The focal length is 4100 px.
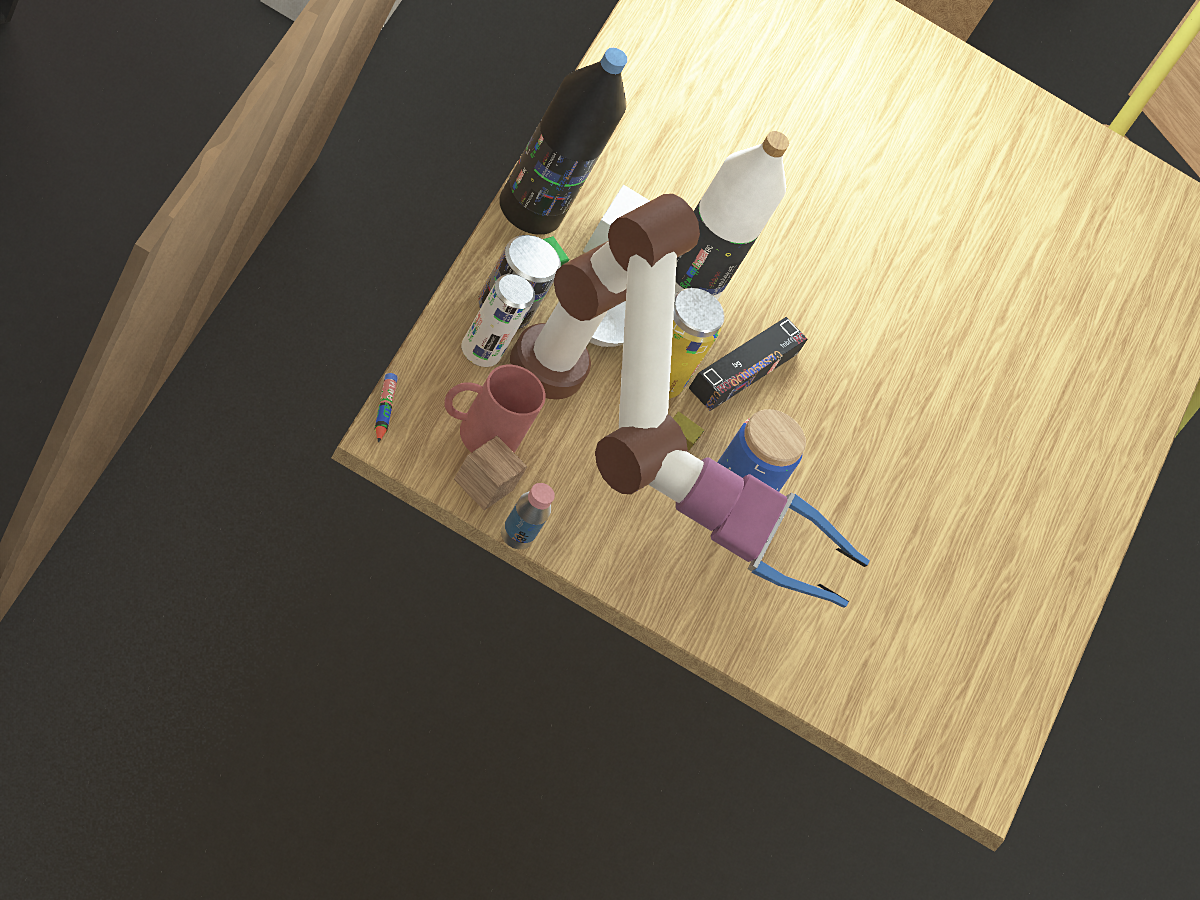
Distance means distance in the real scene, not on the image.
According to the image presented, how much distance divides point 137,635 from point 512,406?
99.5 centimetres

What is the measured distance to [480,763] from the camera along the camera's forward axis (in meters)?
5.955

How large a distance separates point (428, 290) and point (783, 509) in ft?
5.312

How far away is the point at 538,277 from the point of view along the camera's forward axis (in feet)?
16.847

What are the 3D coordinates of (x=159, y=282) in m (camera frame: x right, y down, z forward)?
(-0.560, -0.213, 5.211)

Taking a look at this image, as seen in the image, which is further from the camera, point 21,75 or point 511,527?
point 21,75

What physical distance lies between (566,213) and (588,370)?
25.8 centimetres

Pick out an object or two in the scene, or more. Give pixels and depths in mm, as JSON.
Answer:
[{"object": "can", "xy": [498, 320], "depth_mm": 5087}, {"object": "marker", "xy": [385, 405], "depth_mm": 5051}]

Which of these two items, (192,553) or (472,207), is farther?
(472,207)

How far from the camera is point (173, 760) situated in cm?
576.7

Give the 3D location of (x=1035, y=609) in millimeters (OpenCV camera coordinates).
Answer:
(560, 205, 5268)

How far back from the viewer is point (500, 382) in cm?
507.1

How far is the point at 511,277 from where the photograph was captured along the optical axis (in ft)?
16.686

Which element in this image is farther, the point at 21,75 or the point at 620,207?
the point at 21,75

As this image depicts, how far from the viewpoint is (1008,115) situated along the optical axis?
578.5 cm

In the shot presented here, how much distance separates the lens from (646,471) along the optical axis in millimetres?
4863

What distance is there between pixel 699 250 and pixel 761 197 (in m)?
0.133

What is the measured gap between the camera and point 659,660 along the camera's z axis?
6184 millimetres
